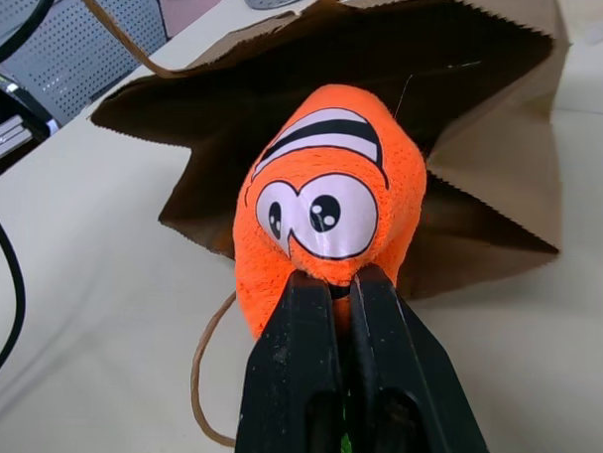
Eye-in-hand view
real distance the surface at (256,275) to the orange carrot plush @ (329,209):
1.2 inches
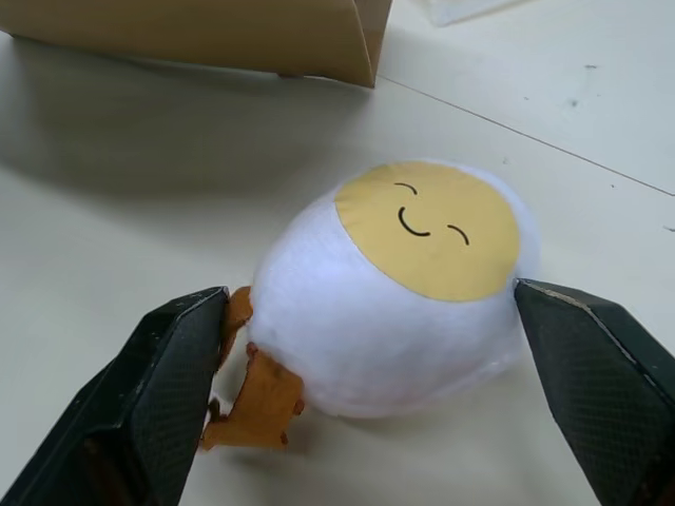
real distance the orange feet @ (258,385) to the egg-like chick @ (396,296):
1.4 inches
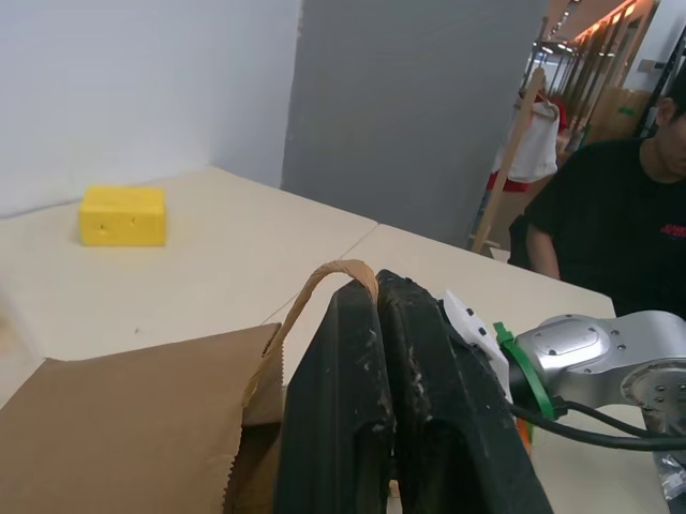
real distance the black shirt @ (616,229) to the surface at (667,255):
4.6 inches
